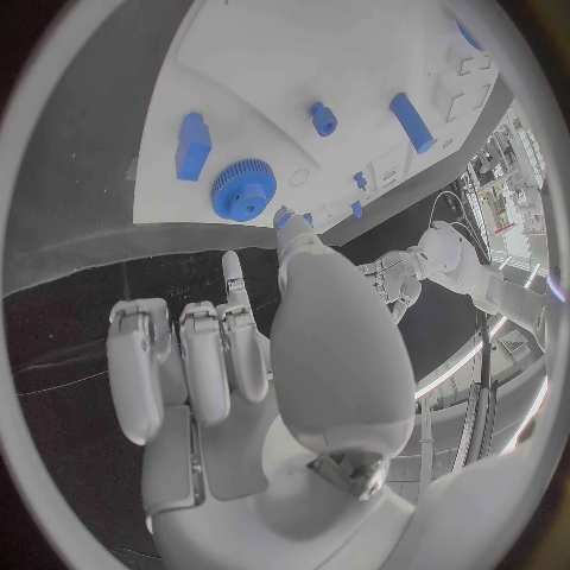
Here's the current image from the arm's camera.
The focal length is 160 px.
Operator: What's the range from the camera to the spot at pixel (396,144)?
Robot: 14.3 centimeters
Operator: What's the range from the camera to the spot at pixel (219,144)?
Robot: 8.8 centimeters
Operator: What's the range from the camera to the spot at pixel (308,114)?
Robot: 7.9 centimeters
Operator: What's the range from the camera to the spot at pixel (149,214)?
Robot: 10.5 centimeters
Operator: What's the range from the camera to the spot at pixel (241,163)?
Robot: 11.0 centimeters
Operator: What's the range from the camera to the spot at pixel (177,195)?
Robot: 10.8 centimeters
